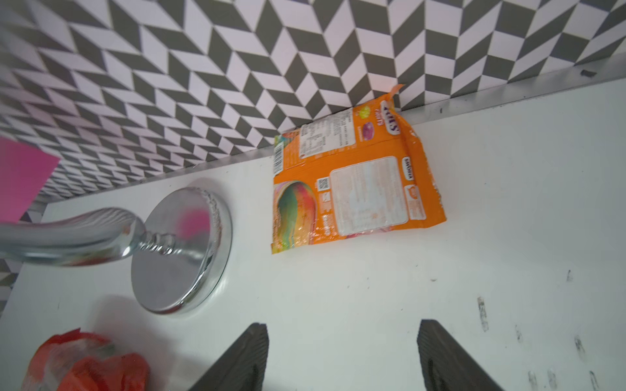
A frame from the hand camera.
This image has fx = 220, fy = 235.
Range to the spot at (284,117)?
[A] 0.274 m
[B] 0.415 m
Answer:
[A]
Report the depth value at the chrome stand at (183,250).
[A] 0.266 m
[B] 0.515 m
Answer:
[A]
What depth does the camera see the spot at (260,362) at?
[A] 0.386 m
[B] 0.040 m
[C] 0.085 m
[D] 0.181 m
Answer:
[C]
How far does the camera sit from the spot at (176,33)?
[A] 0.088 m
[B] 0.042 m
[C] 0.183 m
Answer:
[C]
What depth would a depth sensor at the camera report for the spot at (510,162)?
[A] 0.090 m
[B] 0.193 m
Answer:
[B]
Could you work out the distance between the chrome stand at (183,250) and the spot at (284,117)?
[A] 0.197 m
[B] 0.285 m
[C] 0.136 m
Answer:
[A]
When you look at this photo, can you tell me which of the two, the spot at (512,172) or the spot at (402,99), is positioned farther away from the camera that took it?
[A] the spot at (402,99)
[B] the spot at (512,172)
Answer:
[A]
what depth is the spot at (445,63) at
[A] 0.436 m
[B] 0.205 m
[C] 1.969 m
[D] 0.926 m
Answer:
[B]
